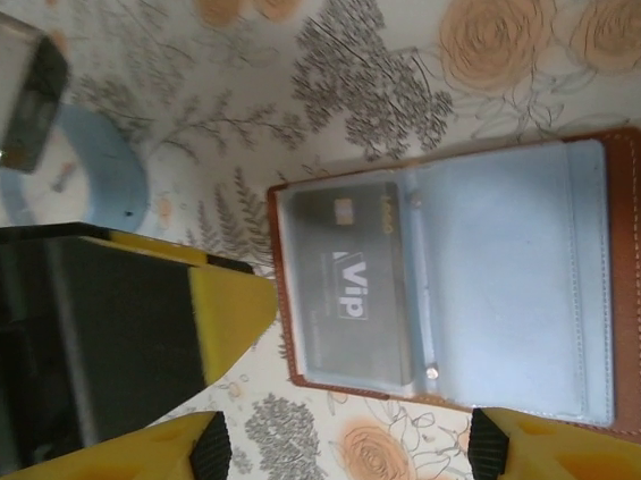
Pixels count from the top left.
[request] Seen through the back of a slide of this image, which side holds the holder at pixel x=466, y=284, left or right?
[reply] left
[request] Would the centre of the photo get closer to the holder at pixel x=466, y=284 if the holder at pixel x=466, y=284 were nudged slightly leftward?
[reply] yes
